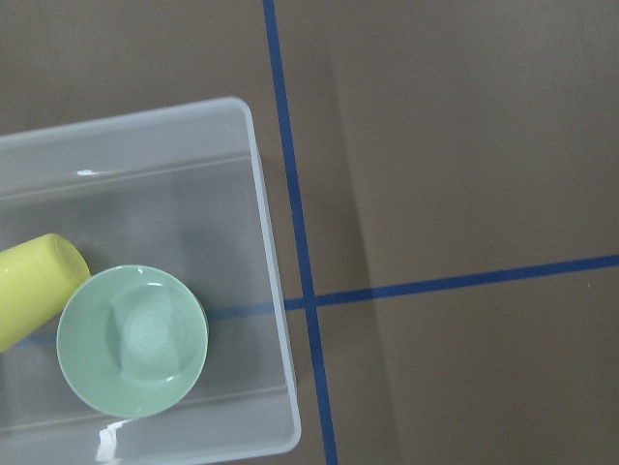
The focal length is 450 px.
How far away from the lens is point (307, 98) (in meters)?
0.41

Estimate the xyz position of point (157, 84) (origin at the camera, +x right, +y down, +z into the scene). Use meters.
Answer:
(-0.143, -0.140, 0.420)

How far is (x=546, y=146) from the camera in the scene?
403 millimetres

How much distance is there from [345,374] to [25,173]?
329mm

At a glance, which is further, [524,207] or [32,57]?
[32,57]

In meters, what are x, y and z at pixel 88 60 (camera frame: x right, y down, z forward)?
(-0.209, -0.165, 0.424)

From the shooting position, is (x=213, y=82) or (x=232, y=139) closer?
(x=232, y=139)

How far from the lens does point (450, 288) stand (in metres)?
0.40

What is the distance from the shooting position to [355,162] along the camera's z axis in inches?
16.09

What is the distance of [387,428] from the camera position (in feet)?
1.28

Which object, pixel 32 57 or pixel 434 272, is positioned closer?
pixel 434 272

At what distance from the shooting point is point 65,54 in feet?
1.40

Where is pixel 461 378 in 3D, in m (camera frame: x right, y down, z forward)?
(0.132, 0.124, 0.391)

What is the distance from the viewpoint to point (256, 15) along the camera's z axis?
16.58 inches

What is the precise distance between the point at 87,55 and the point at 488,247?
1.351ft

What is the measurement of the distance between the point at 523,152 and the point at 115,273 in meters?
0.37

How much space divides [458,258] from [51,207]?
0.37 metres

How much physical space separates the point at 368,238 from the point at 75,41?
333mm

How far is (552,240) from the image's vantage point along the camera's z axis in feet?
1.30

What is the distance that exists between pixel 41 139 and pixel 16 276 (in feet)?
0.35

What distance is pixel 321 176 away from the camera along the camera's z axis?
0.41m
